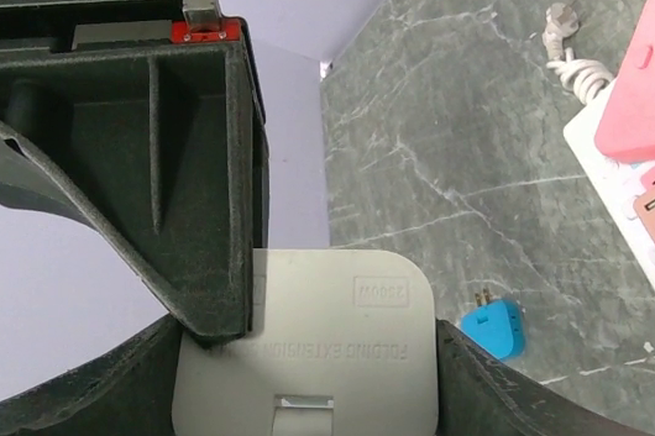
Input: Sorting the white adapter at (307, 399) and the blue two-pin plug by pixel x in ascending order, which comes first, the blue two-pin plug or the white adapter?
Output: the white adapter
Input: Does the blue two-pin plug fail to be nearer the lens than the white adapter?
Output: yes
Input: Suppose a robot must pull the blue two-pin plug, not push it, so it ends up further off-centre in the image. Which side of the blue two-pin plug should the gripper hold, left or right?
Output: right
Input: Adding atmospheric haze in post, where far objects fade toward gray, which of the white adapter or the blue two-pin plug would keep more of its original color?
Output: the white adapter
